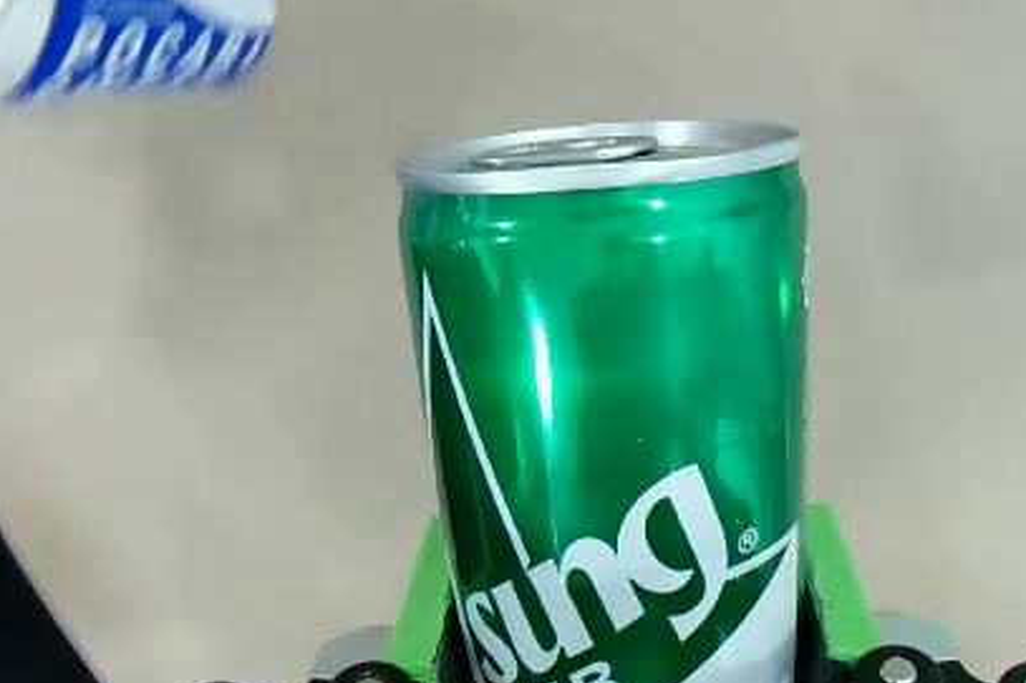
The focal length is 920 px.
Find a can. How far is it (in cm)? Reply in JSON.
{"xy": [606, 273], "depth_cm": 9.4}
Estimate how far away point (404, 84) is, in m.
0.295
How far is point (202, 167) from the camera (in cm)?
30.4
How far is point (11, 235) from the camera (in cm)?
31.2
